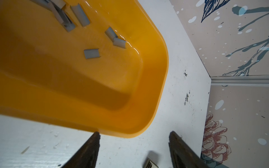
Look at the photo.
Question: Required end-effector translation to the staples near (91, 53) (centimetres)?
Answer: 6.6 cm to the left / 5.7 cm up / 9.6 cm forward

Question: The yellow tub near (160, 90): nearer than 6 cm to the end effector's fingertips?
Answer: nope

